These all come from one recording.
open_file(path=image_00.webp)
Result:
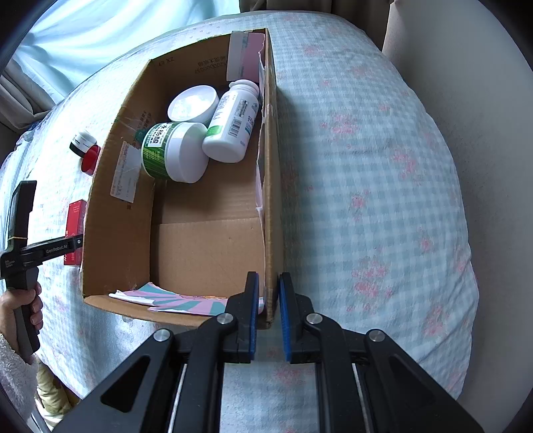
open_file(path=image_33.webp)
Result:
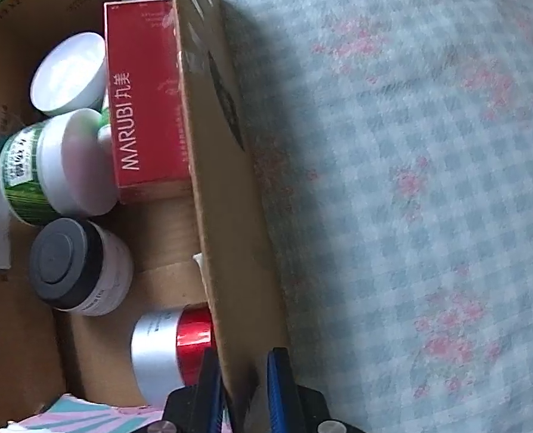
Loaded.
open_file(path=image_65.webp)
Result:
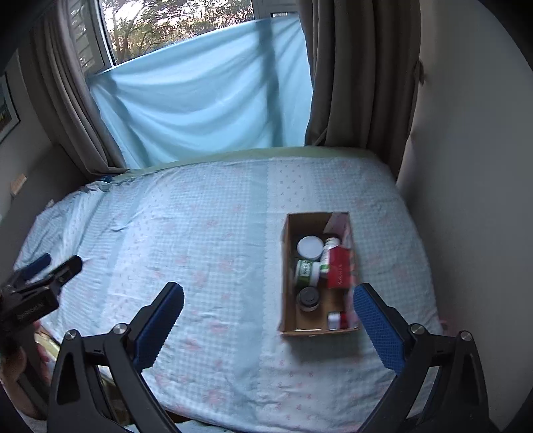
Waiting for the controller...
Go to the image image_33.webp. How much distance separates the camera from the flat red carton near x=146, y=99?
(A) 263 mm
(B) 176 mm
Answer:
B
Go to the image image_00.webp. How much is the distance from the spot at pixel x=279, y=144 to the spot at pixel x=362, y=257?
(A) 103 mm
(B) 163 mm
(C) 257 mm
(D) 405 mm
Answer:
B
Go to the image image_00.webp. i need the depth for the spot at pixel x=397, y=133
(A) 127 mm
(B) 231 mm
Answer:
B
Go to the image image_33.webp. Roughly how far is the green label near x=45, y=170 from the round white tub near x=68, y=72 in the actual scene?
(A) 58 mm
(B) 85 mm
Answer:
B
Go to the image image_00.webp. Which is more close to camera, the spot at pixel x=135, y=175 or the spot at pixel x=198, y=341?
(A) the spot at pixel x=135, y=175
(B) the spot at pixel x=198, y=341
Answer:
B
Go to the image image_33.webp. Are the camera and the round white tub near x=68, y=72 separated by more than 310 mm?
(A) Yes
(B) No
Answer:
B
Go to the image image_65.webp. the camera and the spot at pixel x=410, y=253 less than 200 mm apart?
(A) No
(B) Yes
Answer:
A
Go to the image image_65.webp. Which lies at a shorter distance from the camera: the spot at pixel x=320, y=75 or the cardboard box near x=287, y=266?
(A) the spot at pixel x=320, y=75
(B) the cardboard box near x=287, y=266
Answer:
B
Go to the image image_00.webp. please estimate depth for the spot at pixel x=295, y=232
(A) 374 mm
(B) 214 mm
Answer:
B
